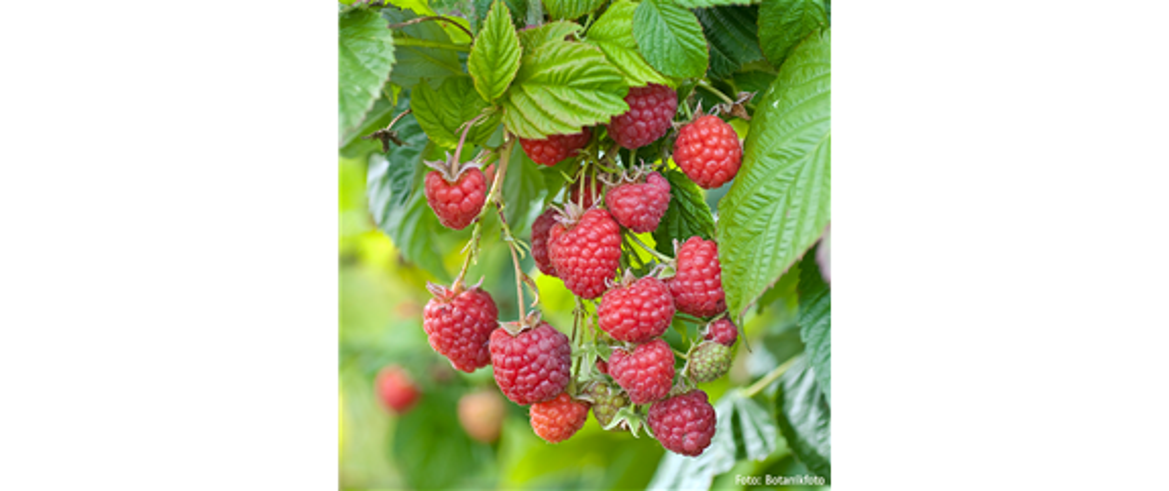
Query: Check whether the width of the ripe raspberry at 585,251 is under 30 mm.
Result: yep
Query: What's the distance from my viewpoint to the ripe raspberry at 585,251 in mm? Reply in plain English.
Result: 282 mm or so.
